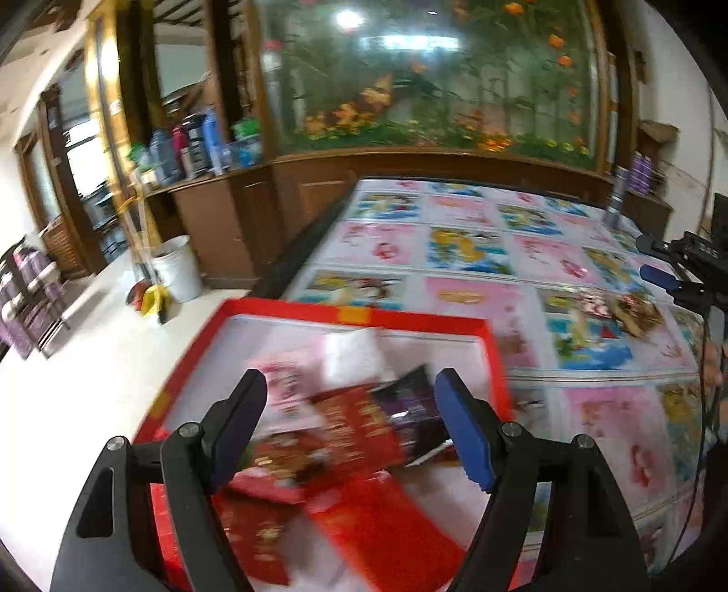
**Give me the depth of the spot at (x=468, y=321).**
~236 mm

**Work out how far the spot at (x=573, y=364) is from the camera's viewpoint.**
~207 mm

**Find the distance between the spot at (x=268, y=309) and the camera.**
~273 mm

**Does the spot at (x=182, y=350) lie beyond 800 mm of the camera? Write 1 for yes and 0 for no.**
1

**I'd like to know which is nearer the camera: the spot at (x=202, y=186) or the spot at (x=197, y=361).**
the spot at (x=197, y=361)

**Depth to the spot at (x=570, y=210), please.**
~493 mm

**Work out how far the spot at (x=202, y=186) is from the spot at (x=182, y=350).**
~899 mm

